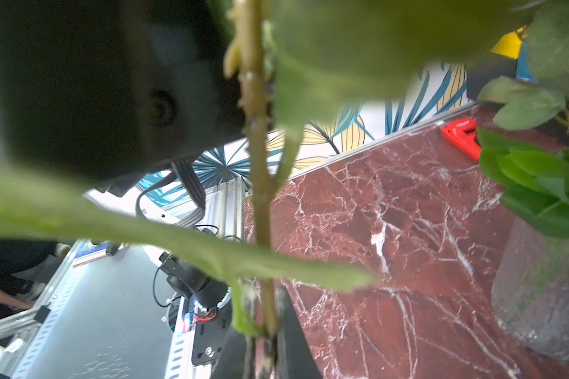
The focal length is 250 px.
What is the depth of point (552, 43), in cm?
11.5
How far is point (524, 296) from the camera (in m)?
0.238
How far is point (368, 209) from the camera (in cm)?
46.9
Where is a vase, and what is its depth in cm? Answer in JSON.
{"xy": [543, 288], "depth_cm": 21.9}
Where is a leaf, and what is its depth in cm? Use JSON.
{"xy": [529, 111], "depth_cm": 20.2}
